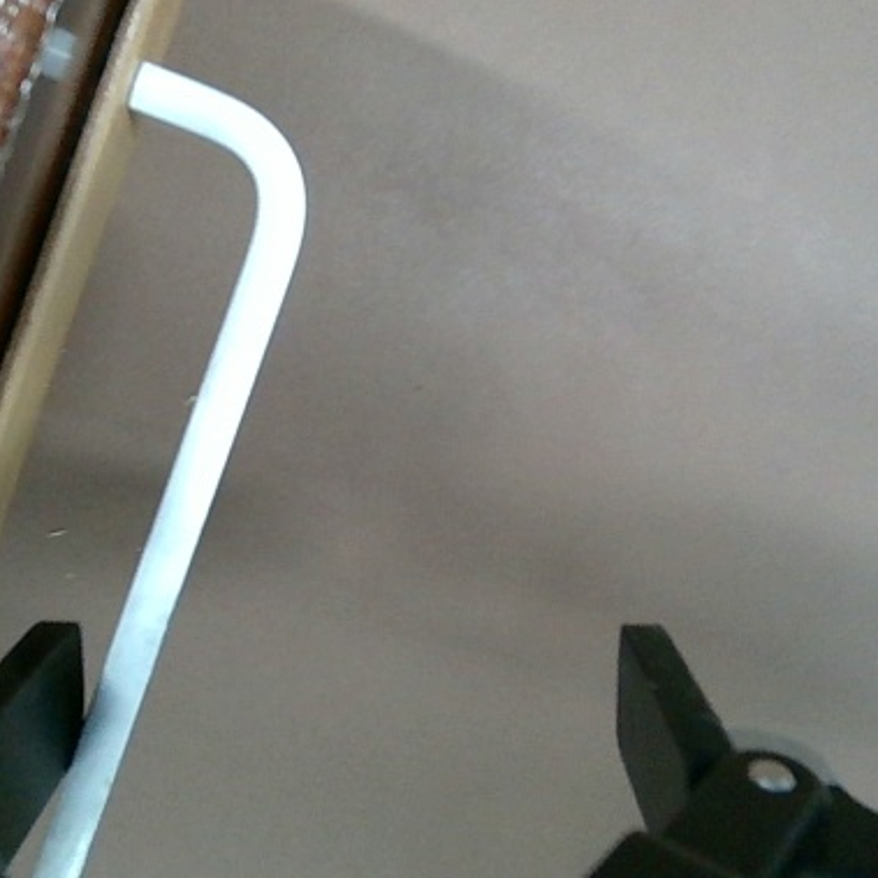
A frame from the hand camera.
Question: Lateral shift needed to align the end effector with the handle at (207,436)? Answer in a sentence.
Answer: Seen from the wrist camera, the handle at (207,436) is offset from the fingertips by 20 mm left.

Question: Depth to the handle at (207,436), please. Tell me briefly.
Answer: The depth at the handle at (207,436) is 136 mm.

